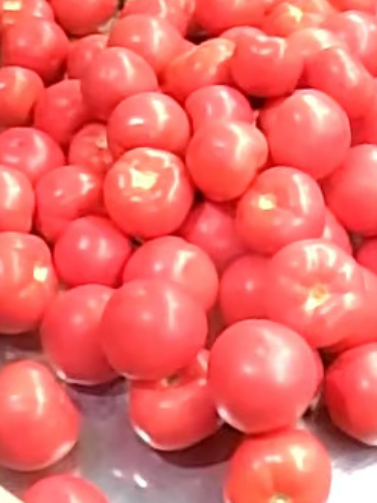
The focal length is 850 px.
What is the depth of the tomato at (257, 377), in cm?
58.9
